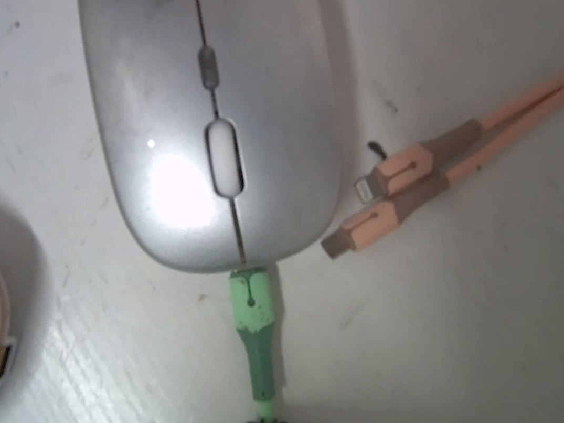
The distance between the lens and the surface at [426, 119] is 105 mm.
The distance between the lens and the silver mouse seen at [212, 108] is 82 mm.
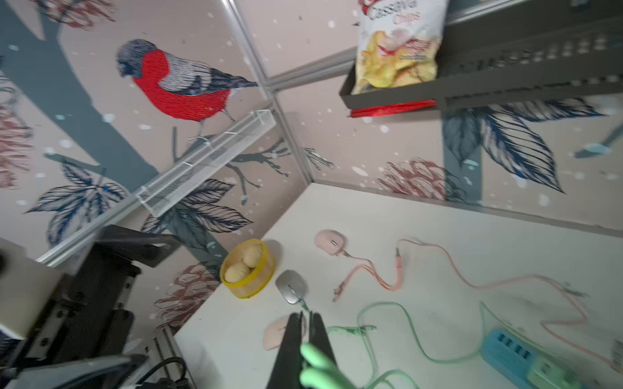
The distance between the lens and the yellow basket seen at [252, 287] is 661 mm.
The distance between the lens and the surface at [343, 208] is 801 mm.
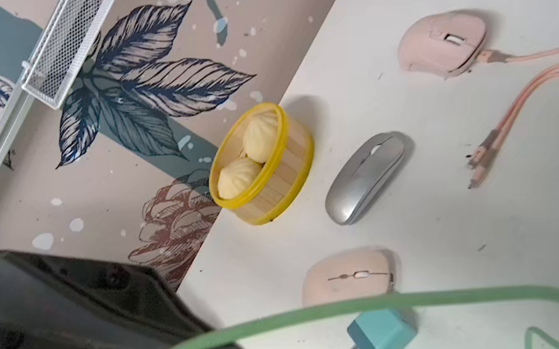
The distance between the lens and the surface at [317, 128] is 650 mm.
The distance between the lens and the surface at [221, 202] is 625 mm.
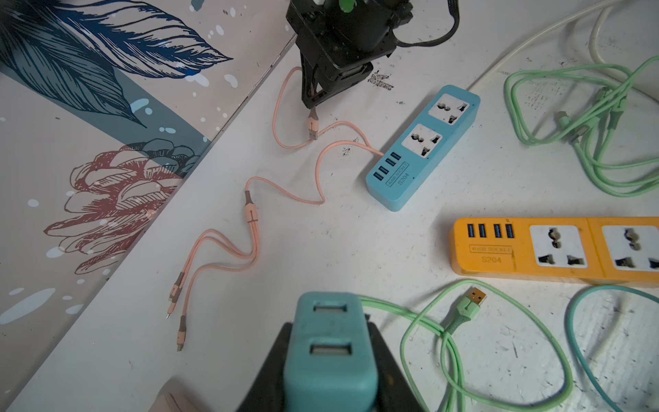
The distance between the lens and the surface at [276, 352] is 76 mm.
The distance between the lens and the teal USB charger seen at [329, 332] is 72 mm.
